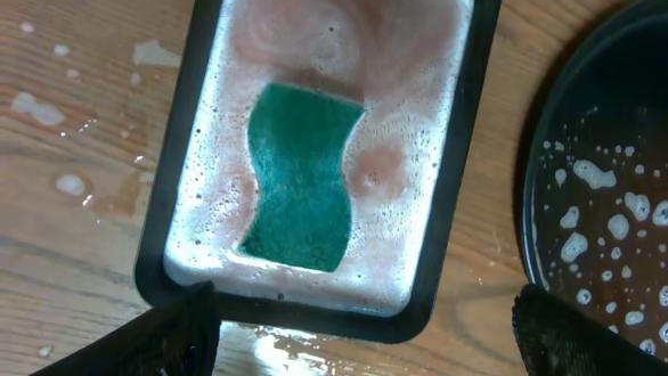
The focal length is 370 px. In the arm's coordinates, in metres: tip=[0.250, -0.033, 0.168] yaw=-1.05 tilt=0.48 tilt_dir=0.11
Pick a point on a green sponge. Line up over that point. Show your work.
Green sponge: pixel (303, 177)
Where the gripper would land: (316, 212)
Gap right in the image ≈ -0.010 m
Gap up in the image ≈ 0.025 m
Image right, in the arm's axes = (cos(yaw), sin(yaw)) = (cos(-1.05), sin(-1.05)) = (0.498, -0.867)
Image up, in the arm's axes = (-sin(yaw), cos(yaw)) = (0.867, 0.498)
Move = gap right × image right + gap up × image up = -0.010 × (0.498, -0.867) + 0.025 × (0.867, 0.498) = (0.017, 0.021) m
New position = tip + move = (0.250, -0.033) + (0.017, 0.021) = (0.267, -0.012) m
Length of the move = √(0.017² + 0.021²) = 0.027 m
Already lined up (within 0.02 m)? 0.027 ≥ 0.02, so no
